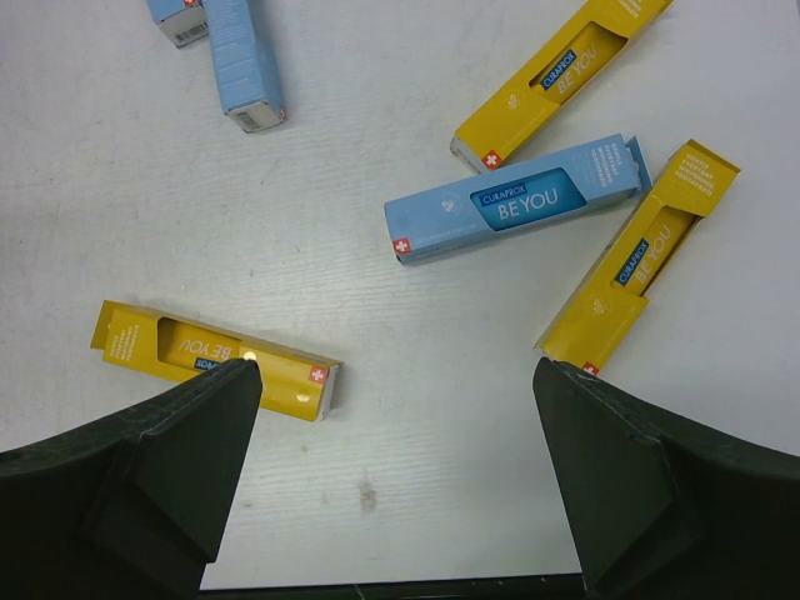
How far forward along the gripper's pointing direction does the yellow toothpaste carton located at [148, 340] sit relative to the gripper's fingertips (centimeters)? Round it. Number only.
11
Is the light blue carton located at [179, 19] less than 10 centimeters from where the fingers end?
no
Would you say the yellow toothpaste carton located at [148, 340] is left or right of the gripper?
left
